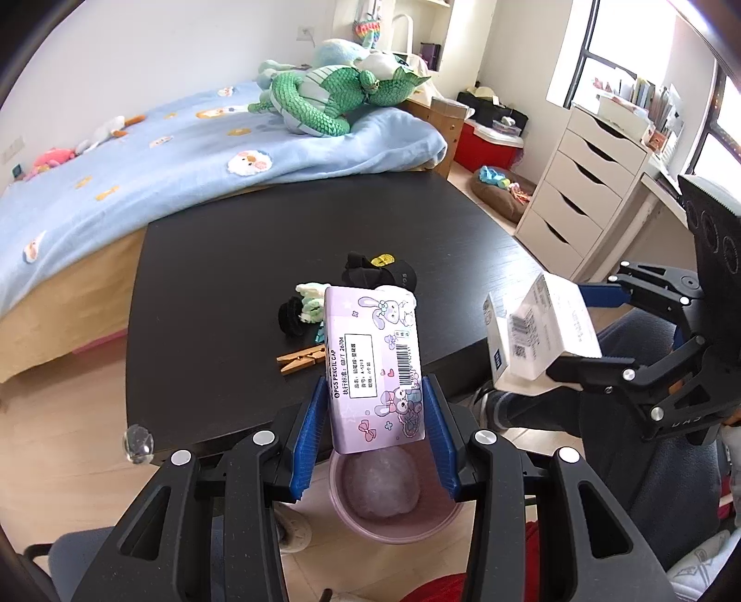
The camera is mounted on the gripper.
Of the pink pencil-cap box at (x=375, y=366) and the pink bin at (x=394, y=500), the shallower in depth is the pink pencil-cap box.
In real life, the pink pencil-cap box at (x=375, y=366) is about 0.063 meters long.
